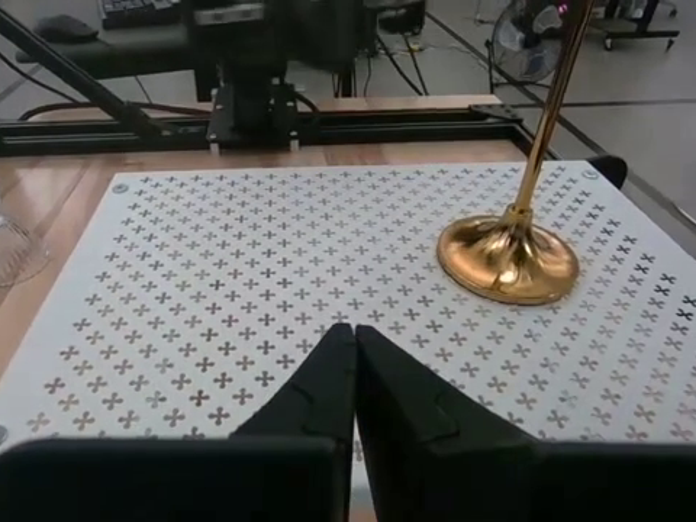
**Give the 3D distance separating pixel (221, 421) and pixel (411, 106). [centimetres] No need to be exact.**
Looks like 67 centimetres.

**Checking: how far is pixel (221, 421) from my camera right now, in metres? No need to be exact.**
Looks like 0.16 metres.

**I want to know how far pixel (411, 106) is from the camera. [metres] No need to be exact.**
0.75 metres, roughly.

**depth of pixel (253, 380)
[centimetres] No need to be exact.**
That's 18 centimetres.

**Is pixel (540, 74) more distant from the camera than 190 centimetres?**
Yes.

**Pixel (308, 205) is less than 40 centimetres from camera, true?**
Yes.

